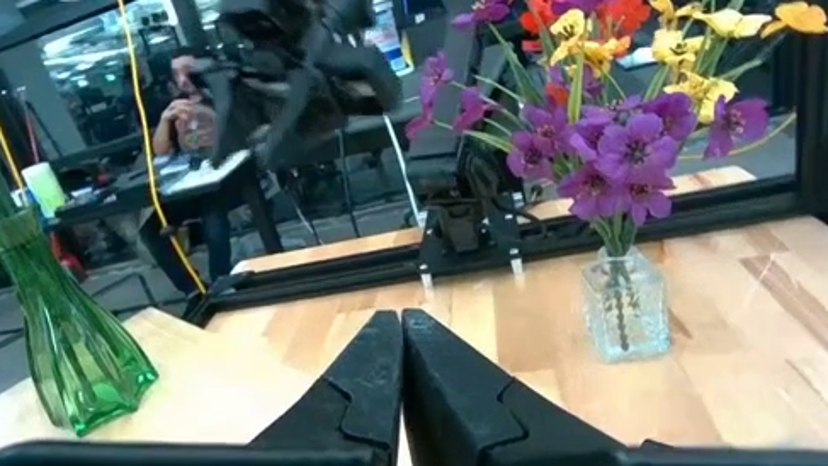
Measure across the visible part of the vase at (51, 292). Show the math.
True size ≈ 12.5 cm
Endpoints: (13, 216), (113, 417)
Apparent size = sqrt((113 - 13)^2 + (417 - 216)^2) = 225 px
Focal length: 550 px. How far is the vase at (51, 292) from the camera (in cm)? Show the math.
Depth = focal length * true size / apparent size = 550 * 12.5 / 225 = 30.6 cm
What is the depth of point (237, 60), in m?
0.443
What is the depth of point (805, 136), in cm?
53.7
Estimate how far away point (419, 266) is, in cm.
68.0
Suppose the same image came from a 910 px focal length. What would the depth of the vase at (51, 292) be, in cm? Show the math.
Depth = focal length * true size / apparent size = 910 * 12.5 / 225 = 50.6 cm
